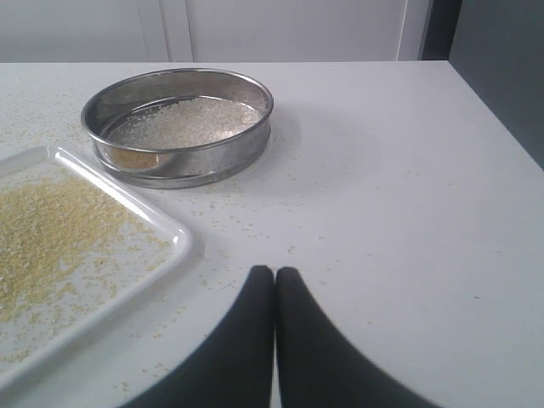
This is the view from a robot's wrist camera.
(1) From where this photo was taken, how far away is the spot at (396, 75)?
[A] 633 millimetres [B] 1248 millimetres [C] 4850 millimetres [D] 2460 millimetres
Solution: [A]
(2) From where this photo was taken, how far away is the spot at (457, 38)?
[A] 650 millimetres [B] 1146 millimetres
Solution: [A]
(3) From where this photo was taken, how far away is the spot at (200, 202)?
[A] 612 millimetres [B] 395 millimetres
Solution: [B]
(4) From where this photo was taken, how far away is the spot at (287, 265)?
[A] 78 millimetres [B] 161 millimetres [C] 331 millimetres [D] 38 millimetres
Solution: [C]
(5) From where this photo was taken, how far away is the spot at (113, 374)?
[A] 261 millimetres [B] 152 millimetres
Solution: [A]
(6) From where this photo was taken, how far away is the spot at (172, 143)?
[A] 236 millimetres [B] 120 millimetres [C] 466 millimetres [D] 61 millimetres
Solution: [C]
